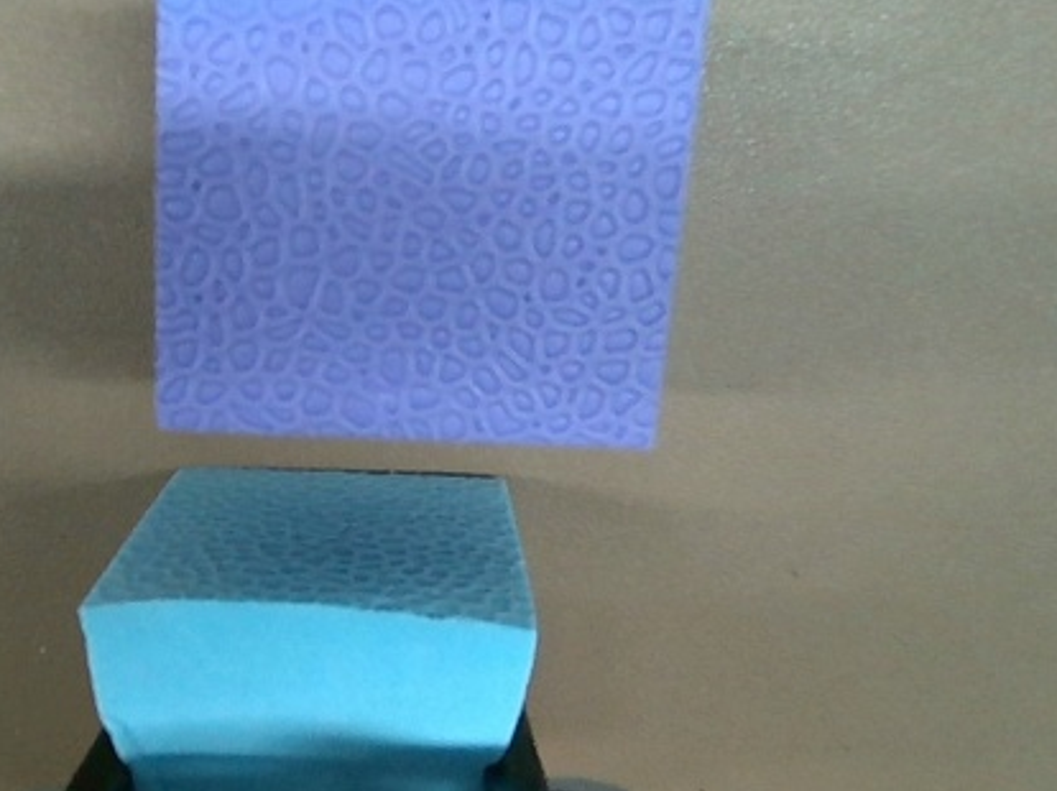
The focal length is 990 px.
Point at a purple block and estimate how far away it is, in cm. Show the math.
Pixel: (425, 108)
Edges: (158, 159), (684, 186)
Span in the image = √((684 − 158)² + (186 − 159)²) = 527 px
Physical span ≈ 5.5 cm
Distance from the camera = focal length × physical span ÷ span in the image = 990 × 5.5 ÷ 527 = 10.3 cm
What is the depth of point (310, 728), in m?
0.13
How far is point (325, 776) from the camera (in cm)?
12.8
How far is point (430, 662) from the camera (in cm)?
12.6
